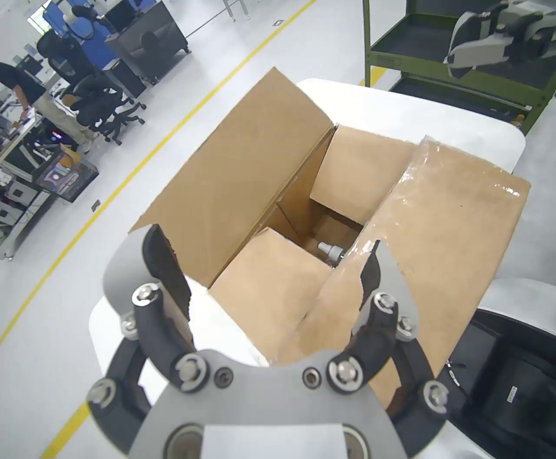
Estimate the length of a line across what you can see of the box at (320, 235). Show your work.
Actual size ≈ 36.0 cm
Edge pixels: (177, 173), (477, 304)
Apparent size = √((477 - 177)² + (304 - 173)²) = 327 px
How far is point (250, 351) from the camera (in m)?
0.381
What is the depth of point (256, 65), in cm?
205.6
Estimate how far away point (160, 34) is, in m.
2.553
